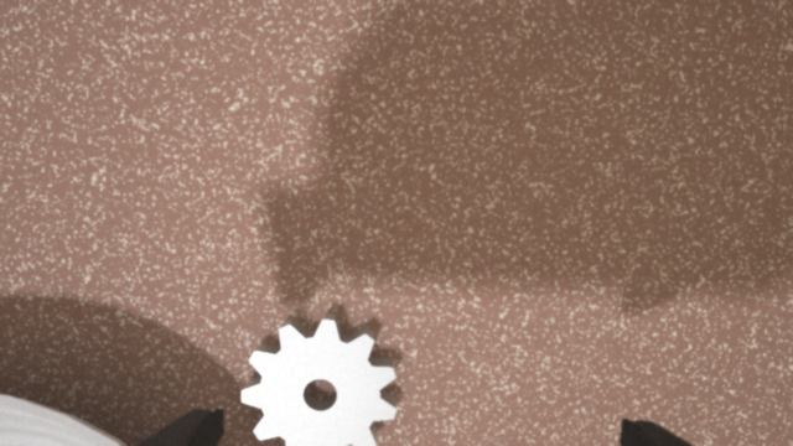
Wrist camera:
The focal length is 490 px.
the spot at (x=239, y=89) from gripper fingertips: 4.5 in
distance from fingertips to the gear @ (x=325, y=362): 1.8 in
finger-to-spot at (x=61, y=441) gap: 4.8 in
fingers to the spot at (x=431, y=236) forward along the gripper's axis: 1.7 in
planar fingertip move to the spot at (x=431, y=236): 0.2 in right, 1.6 in up
